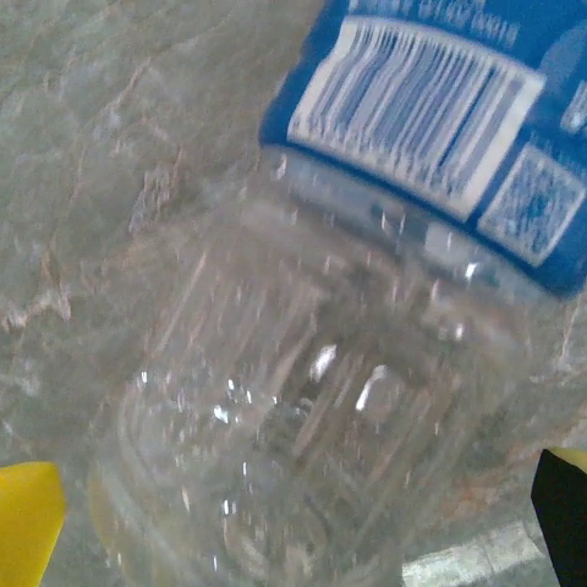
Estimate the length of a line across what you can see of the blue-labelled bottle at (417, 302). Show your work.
Physical size ≈ 8.8 cm
Edge pixels: (243, 194), (526, 370)
Apparent size = √((526 − 243)² + (370 − 194)²) = 333 px
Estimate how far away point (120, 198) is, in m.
0.129
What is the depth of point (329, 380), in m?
0.130
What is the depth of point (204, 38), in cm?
12.3
